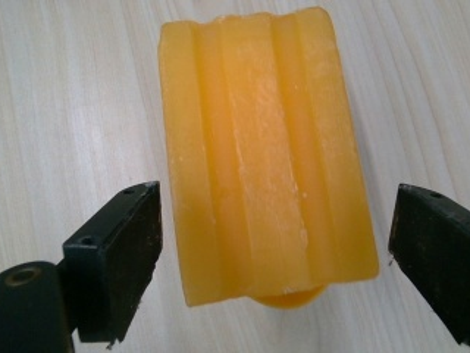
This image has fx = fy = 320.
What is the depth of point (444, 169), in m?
0.200
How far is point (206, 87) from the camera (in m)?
0.119
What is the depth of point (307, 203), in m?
0.113
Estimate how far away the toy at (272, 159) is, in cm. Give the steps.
True size ~ 6.8 cm
Opposite edges: (169, 171), (357, 150)
Apparent size = sqrt((357 - 169)**2 + (171 - 150)**2) = 189 px
Depth = focal length * true size / apparent size = 320 * 6.8 / 189 = 11.5 cm
